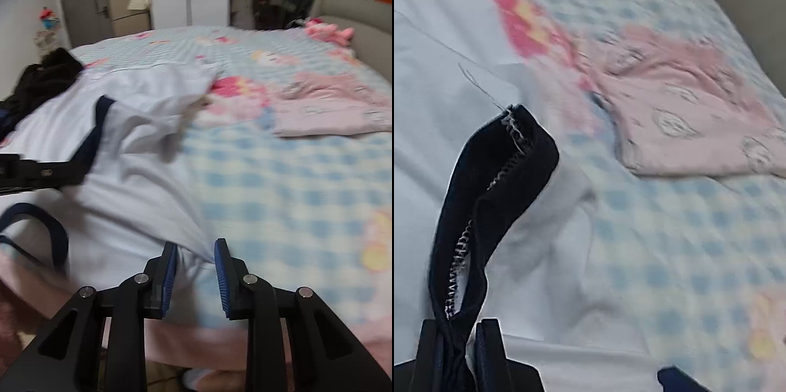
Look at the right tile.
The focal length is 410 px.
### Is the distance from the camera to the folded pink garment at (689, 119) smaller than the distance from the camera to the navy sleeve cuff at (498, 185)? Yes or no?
No

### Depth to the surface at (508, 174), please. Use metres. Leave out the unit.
0.141

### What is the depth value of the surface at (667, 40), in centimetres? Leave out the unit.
40.0

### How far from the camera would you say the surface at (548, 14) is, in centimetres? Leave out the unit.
37.4

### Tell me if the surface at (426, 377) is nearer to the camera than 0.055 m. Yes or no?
No

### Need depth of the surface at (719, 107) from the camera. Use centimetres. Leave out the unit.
41.2

